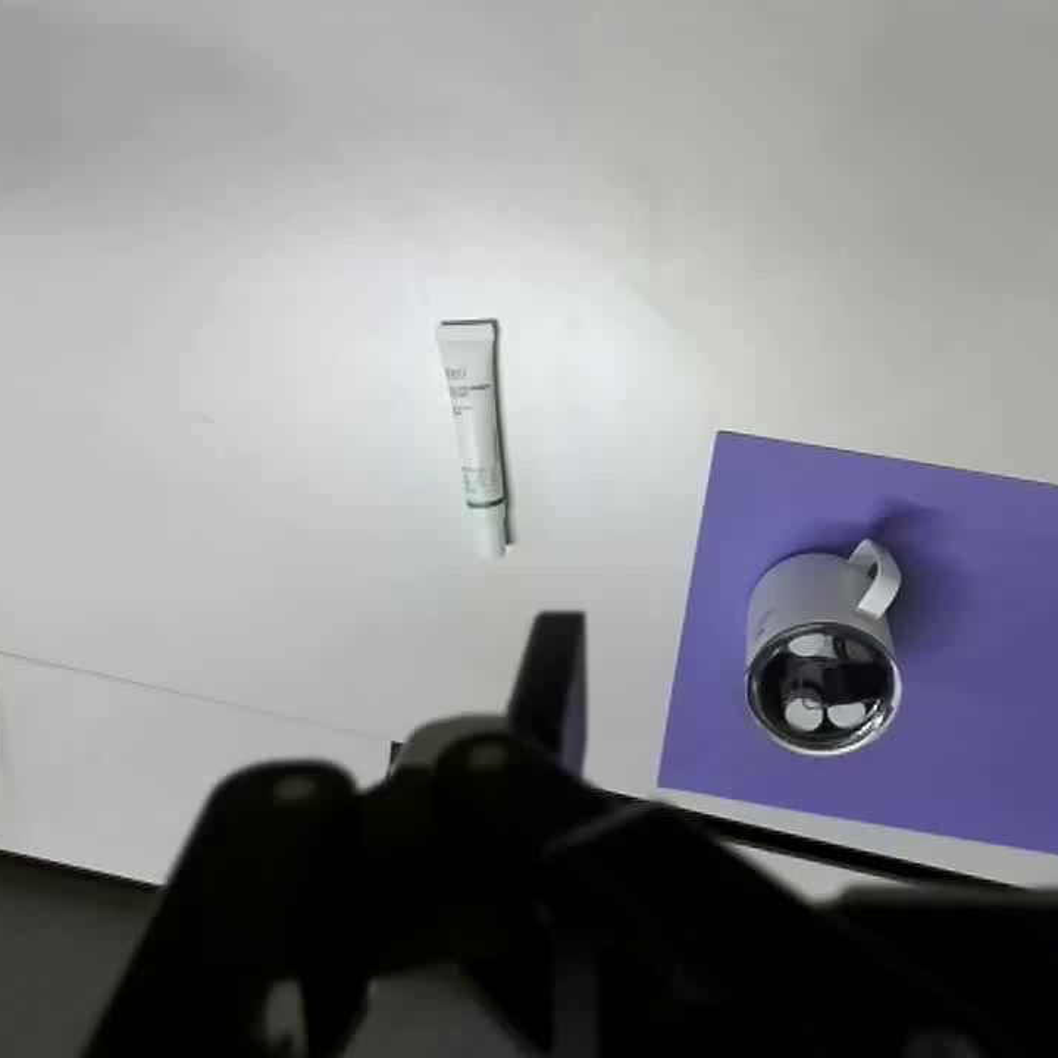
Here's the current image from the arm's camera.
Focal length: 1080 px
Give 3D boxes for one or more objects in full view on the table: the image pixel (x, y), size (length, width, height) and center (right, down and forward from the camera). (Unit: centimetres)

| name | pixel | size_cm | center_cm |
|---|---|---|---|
| white tube | [468, 348] | [14.0, 3.0, 2.0] | [-3.0, -5.1, 65.7] |

